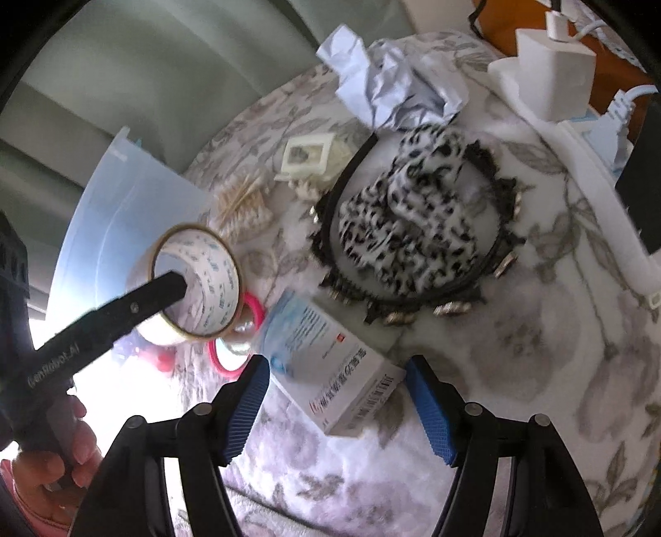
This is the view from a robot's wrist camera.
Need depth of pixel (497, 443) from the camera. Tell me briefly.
From the lens, pixel (497, 443) is about 5.4 cm away.
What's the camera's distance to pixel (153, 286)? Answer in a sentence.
Relative to the camera, pixel (153, 286) sits at a depth of 11.7 cm.
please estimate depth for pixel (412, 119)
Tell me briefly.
The camera sees pixel (412, 119) at a depth of 13.0 cm.
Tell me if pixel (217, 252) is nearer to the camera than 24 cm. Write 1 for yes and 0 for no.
1
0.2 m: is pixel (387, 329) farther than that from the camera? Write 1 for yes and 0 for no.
0
